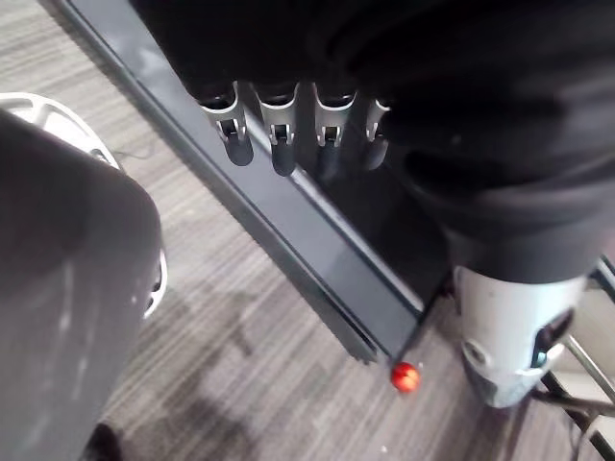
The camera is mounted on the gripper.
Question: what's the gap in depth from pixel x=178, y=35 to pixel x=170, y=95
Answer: Depth difference is 476 mm.

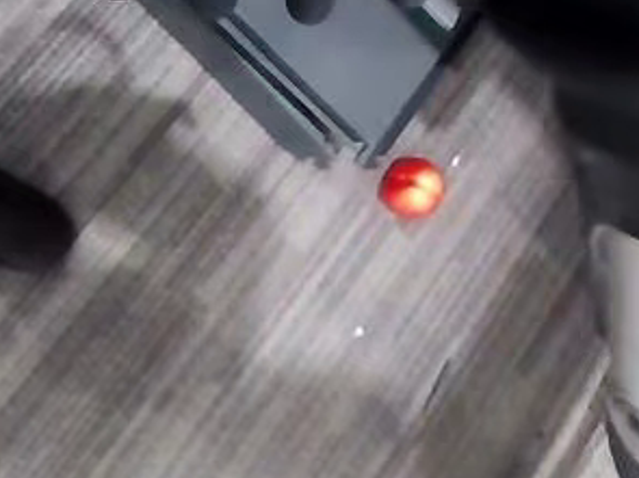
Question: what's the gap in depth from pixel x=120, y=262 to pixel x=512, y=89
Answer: Depth difference is 141 mm.

